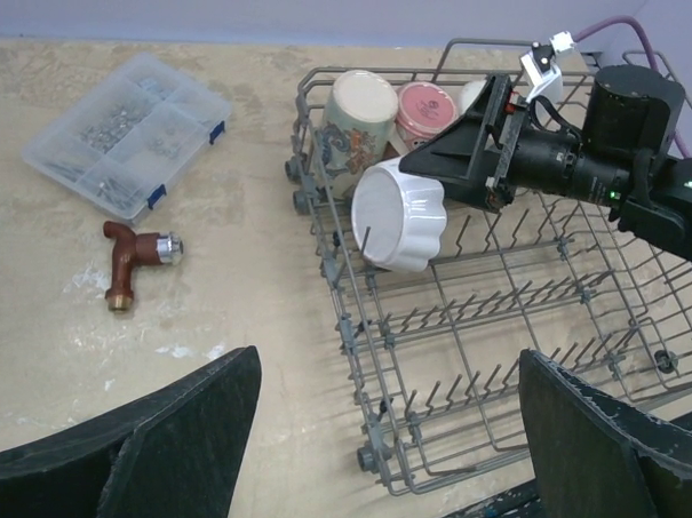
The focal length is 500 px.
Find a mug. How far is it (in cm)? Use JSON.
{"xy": [364, 102], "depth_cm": 53.2}
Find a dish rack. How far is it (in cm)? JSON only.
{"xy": [546, 283], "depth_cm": 73.5}
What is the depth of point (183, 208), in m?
0.605
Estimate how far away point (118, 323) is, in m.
0.532
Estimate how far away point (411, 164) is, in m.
0.473
